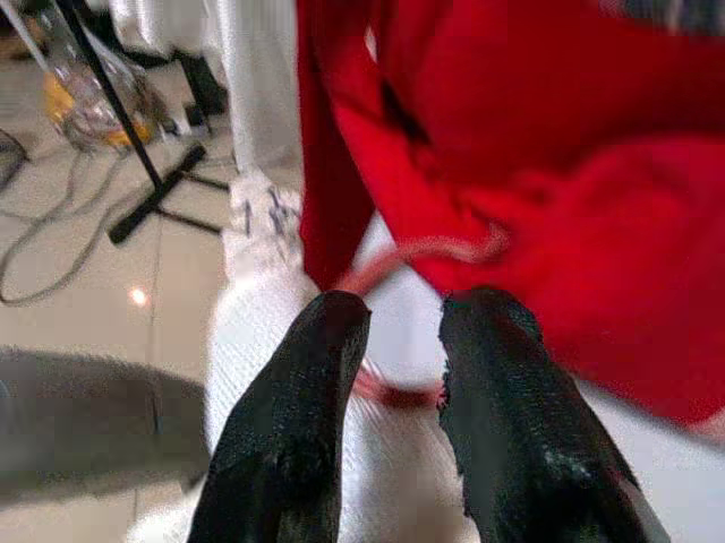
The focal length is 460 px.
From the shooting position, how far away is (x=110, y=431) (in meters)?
0.319

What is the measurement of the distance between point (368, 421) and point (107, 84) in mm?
1170

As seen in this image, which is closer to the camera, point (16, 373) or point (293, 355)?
point (293, 355)

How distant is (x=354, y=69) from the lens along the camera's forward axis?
197 millimetres

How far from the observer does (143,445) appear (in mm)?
344

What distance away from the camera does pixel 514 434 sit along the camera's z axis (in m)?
0.060

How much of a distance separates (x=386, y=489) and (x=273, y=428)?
0.186ft

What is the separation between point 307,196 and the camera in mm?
337

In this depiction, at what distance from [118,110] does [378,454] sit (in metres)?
1.190

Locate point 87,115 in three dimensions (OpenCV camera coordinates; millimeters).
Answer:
(-757, -409, 1236)

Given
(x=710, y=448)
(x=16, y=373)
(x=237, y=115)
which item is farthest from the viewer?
(x=237, y=115)

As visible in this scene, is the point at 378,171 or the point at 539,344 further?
the point at 378,171

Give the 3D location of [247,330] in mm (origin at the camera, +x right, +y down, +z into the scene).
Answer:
(-35, 20, 137)

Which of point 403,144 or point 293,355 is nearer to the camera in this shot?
point 293,355

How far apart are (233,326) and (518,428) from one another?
3.92 inches

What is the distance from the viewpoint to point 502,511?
0.059 metres

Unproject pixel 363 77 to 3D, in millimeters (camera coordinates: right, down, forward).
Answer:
(0, -81, 196)

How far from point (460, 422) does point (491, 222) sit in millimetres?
102

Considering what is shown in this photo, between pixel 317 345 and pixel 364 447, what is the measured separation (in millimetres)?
46

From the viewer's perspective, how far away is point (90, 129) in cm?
125.8

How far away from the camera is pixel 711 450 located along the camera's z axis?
123 mm

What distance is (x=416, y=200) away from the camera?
0.573ft

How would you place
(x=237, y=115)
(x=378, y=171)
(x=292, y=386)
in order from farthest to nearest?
(x=237, y=115) → (x=378, y=171) → (x=292, y=386)
